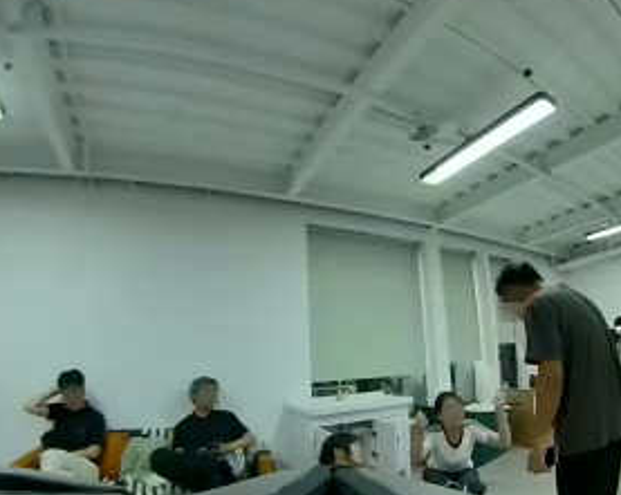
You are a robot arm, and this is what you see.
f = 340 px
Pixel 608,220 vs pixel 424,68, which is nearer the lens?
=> pixel 424,68
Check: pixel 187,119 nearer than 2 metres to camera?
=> no
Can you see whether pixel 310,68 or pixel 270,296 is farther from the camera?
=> pixel 270,296
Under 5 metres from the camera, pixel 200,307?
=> yes
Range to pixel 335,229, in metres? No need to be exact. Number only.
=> 3.5
